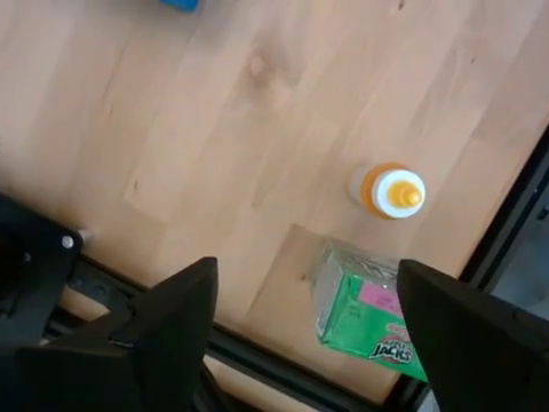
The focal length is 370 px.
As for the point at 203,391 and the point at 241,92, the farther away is the point at 241,92.
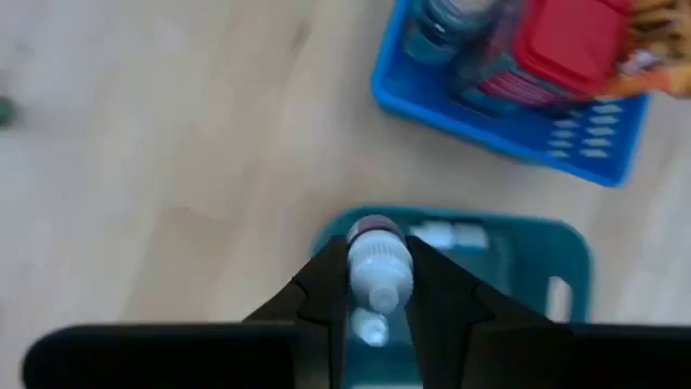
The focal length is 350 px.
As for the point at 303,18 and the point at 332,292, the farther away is the point at 303,18.
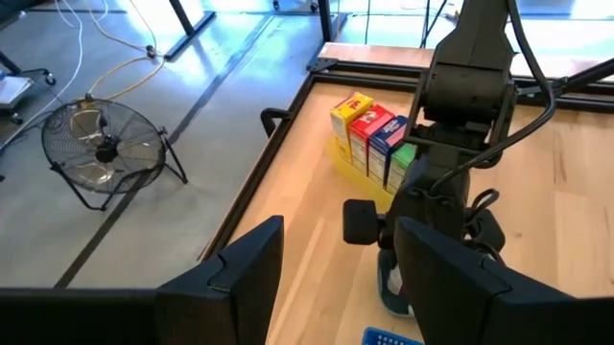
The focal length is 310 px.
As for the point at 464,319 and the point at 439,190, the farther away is the point at 439,190.
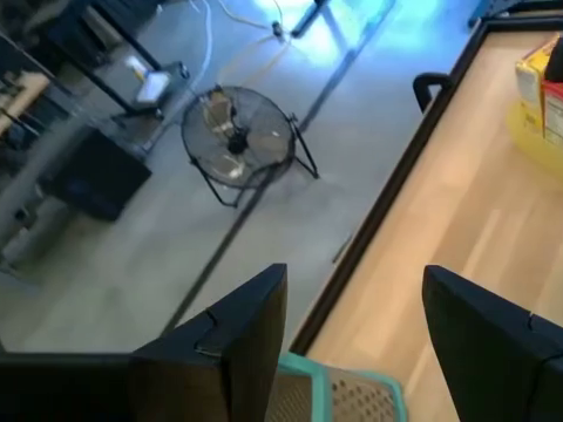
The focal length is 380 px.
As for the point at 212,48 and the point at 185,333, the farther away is the point at 212,48.
